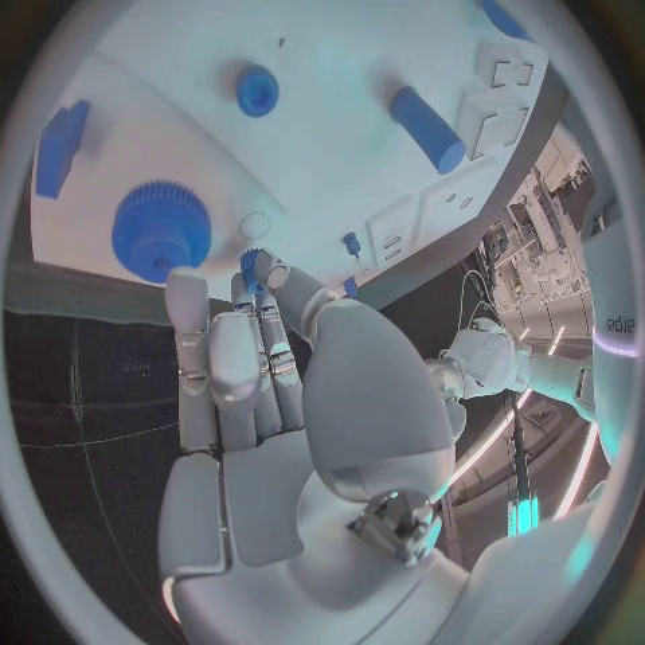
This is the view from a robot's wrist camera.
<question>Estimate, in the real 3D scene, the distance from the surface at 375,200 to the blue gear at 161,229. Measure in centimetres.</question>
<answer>16.1 cm</answer>
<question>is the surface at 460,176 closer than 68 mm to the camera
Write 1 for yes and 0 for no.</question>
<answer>0</answer>
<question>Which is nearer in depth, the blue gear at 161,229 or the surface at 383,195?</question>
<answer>the blue gear at 161,229</answer>
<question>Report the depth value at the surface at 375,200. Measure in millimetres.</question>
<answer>146 mm</answer>
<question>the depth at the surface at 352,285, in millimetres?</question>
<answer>284 mm</answer>
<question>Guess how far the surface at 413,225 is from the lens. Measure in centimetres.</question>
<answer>19.7 cm</answer>
